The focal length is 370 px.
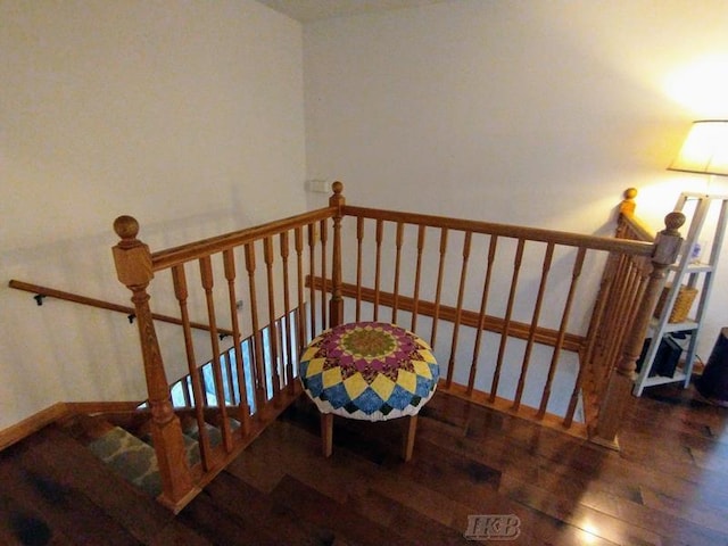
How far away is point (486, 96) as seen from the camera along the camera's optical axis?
8.04ft

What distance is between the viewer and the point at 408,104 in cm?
268

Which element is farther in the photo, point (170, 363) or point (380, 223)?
point (170, 363)

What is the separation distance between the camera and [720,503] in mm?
1438

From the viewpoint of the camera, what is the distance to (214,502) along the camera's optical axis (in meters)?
1.38

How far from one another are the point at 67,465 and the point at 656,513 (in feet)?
7.70

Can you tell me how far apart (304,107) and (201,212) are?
1.32 meters

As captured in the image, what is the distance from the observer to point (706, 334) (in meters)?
2.33

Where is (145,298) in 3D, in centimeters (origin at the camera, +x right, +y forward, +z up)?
(-67, 112, -8)

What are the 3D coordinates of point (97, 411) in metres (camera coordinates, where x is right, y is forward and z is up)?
(-1.50, 2.07, -0.78)

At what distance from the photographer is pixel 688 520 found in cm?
136

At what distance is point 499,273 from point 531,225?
16.2 inches

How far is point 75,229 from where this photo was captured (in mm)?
1808

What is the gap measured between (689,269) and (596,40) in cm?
139

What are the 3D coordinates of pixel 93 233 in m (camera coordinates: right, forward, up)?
(-1.39, 1.89, 0.20)

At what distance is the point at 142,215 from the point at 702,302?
3.24 meters

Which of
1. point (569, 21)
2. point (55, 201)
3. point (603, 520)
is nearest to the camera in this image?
point (603, 520)

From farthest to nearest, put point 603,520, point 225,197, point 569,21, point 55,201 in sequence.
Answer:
point 225,197
point 569,21
point 55,201
point 603,520

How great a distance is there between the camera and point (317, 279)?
349 cm

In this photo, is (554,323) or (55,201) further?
(554,323)

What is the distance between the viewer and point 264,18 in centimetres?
260

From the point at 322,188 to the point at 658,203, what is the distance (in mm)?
2396

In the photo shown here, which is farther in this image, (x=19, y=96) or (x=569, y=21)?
(x=569, y=21)
